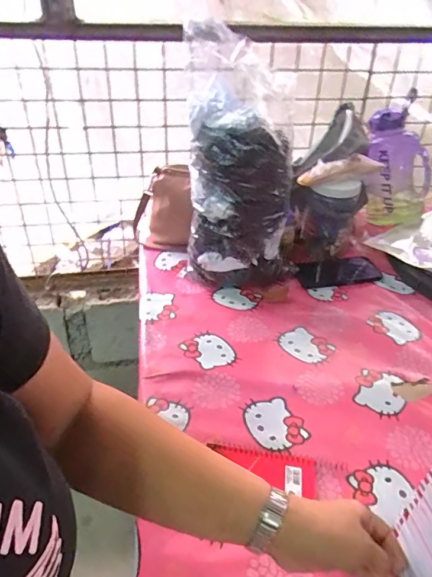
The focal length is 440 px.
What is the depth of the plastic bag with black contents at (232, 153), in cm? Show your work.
Opposite edges: (217, 21), (220, 287)
Actual size ≈ 45.3 cm
Size in the image = sqrt((220 - 217)^2 + (287 - 21)^2) = 266 px
Depth = focal length * actual size / size in the image = 440 * 45.3 / 266 = 74.9 cm
